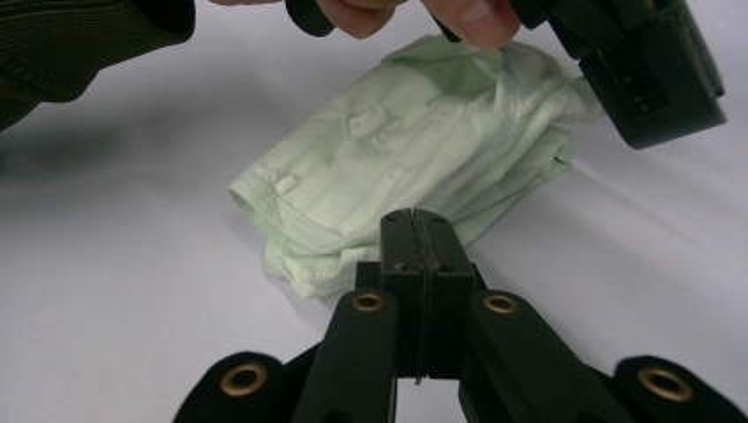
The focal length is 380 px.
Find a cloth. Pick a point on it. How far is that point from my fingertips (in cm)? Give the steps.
Where the fingertips would meet: pixel (403, 233), depth ≈ 11.2 cm
Cloth: pixel (408, 150), depth ≈ 15.8 cm
Forward = object depth − fingertip depth = 15.8 − 11.2 = 4.6 cm
Right of the fingertips ≈ 0.6 cm
Down from the fingertips ≈ -3.1 cm
Total distance = √(forward² + right² + down²) = √(4.6² + 0.6² + (-3.1)²) = 5.6 cm
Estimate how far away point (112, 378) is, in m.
0.15
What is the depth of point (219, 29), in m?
0.28
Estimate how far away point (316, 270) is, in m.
0.15
